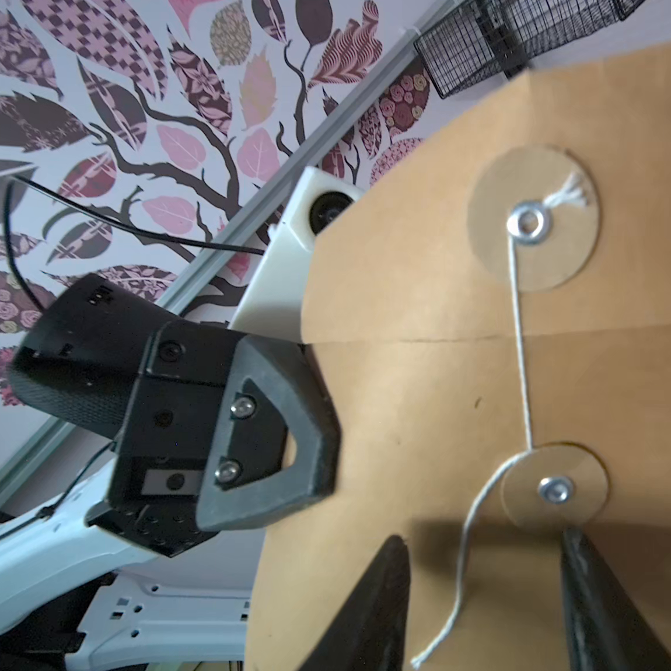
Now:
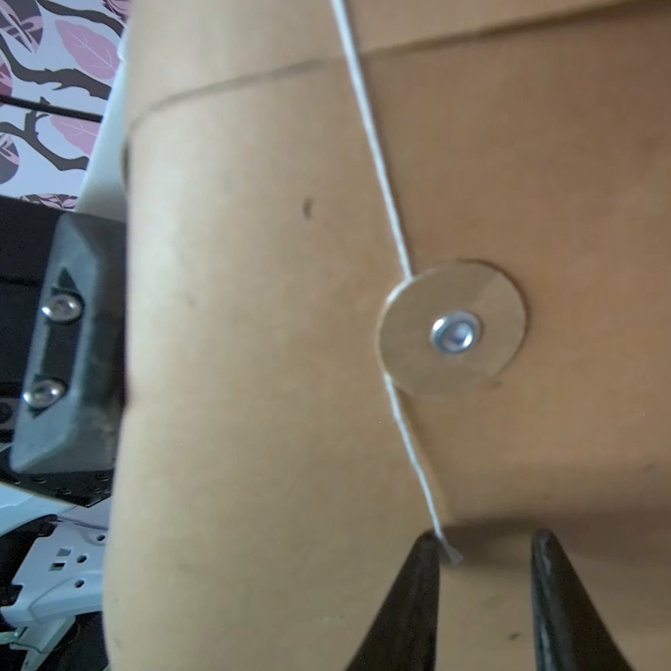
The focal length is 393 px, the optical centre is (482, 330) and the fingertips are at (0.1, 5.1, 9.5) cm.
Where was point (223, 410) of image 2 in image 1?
[396, 510]
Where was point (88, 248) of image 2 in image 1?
[278, 372]
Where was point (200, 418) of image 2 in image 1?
[380, 512]
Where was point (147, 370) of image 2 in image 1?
[357, 476]
